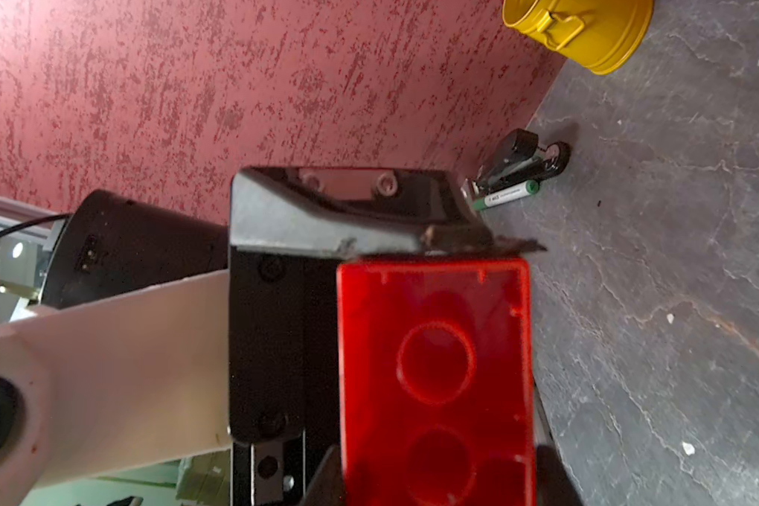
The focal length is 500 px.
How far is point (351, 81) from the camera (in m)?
0.665
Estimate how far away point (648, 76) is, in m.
0.460
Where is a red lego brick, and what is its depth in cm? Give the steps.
Position in the image: (435, 321)
Endpoints: (343, 458), (533, 453)
Size in the image = √((533 - 343)² + (458 - 453)²) = 190 px
Actual size ≈ 3.0 cm
Depth = focal length · actual size / size in the image = 500 · 3.0 / 190 = 7.9 cm
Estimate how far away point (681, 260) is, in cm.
36.5
